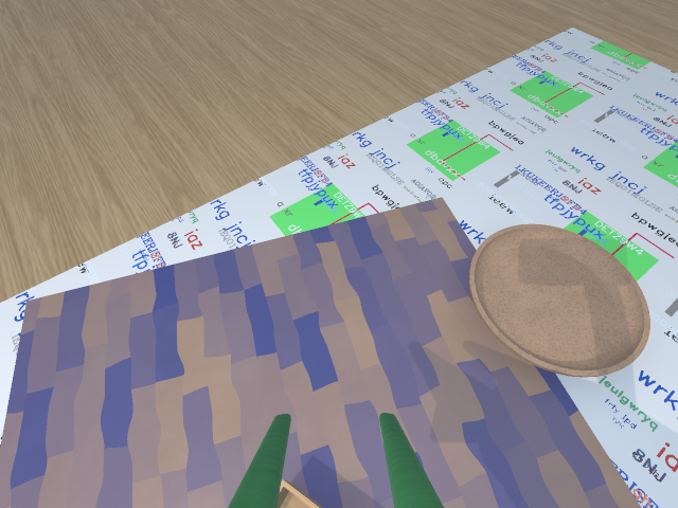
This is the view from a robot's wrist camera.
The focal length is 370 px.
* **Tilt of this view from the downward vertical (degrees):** 34°
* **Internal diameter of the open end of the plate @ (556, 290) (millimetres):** 145 mm
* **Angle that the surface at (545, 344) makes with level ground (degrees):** 0°
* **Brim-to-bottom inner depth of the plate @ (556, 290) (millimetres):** 15 mm
